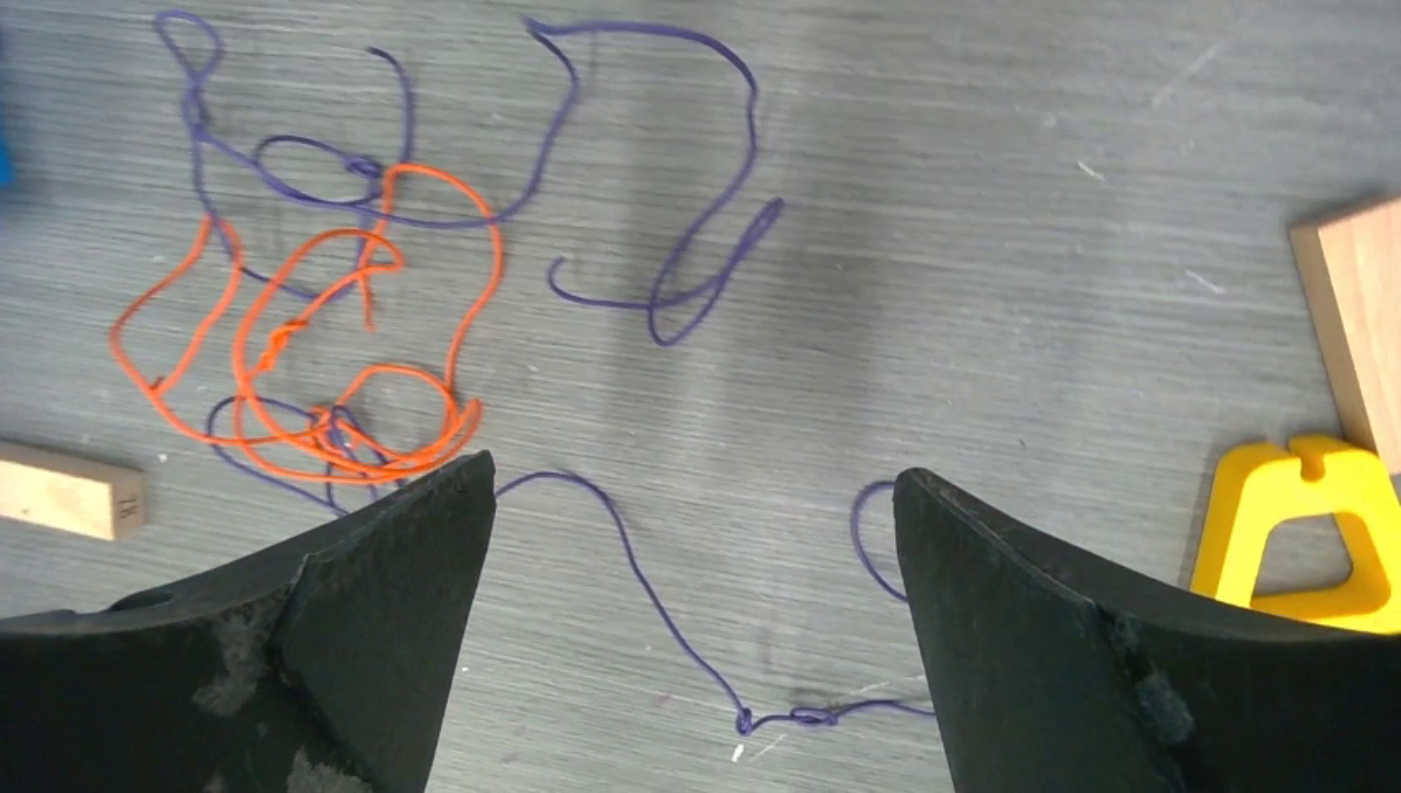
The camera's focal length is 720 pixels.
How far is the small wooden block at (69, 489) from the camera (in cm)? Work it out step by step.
True size ≈ 2.8 cm
Edges: (61, 529), (77, 458)
Size in the image = √((77 − 61)² + (529 − 458)²) = 73 px
Distance from the camera = focal length × true size / size in the image = 720 × 2.8 / 73 = 27.6 cm
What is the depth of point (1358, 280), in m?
0.191
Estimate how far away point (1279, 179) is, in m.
0.200
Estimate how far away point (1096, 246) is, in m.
0.211
